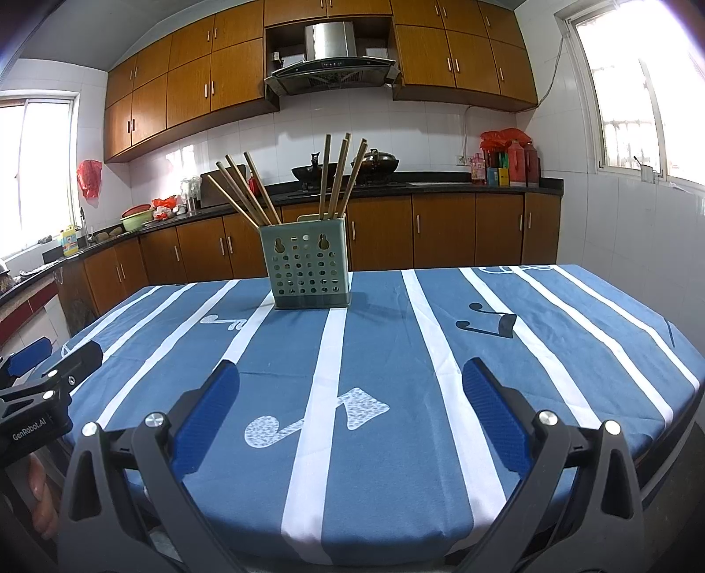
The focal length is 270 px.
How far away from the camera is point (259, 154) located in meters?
1.864

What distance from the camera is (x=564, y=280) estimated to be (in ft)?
1.521

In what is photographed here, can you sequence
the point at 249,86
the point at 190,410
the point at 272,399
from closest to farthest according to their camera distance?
the point at 190,410 → the point at 272,399 → the point at 249,86

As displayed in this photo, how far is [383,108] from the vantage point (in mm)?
1754

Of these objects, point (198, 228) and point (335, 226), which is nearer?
point (335, 226)

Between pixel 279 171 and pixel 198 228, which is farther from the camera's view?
pixel 279 171

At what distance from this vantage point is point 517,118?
1.699 meters

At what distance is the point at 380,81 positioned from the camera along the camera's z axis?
1577 mm

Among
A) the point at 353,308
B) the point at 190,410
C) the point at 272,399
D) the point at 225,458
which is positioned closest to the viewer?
the point at 190,410

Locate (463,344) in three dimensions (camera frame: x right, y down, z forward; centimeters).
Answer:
(14.0, 7.1, 31.2)

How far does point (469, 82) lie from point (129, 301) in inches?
86.19

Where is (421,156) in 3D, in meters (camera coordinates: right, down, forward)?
(0.544, -1.020, 1.893)

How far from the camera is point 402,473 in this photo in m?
0.166

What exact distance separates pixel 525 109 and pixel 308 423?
8.361 feet

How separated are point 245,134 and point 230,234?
940 millimetres

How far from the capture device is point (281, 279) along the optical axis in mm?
427

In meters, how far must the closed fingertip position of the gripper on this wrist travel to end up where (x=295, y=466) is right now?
0.123

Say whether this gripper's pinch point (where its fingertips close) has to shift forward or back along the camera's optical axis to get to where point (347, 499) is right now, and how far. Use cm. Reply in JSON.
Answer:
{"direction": "forward", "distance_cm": 1.9}

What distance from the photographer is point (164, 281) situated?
1.625 metres

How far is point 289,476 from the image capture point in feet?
0.548

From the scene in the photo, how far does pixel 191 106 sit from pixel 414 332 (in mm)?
2083

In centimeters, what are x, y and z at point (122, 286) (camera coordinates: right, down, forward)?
(-151.5, -0.7, 131.9)

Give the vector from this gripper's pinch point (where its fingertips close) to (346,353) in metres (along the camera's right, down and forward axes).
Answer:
(-0.007, 0.043, 0.190)

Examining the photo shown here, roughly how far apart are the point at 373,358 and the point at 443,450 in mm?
145

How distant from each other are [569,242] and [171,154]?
329.7 centimetres

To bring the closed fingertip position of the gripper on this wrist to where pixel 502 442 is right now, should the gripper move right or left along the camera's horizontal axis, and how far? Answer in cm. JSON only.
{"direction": "right", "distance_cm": 5.2}

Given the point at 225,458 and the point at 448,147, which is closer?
the point at 225,458
